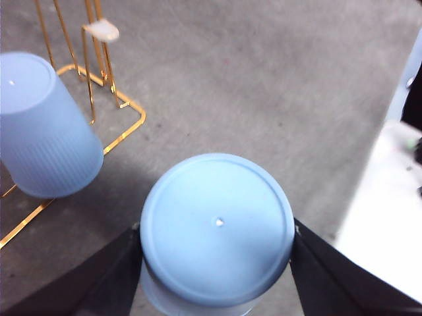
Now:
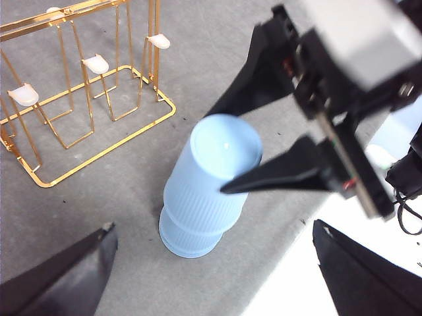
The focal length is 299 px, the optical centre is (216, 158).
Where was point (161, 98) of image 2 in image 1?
[124, 102]
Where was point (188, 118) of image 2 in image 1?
[163, 123]
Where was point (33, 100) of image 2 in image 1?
out of view
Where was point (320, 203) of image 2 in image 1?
[347, 206]
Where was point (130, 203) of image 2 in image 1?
hidden
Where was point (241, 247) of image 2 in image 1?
hidden
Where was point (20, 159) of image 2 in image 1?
out of view
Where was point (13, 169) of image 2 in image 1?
out of view
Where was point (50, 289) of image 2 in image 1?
on the gripper
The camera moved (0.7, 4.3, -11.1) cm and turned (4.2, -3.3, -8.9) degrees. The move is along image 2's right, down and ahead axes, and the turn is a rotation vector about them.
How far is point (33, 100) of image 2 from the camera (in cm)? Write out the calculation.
Same point in image 1: out of view, so can't triangulate
Estimated depth ≈ 28.4 cm
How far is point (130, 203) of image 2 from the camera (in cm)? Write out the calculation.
Same point in image 1: hidden, so can't triangulate
Estimated depth ≈ 40.2 cm
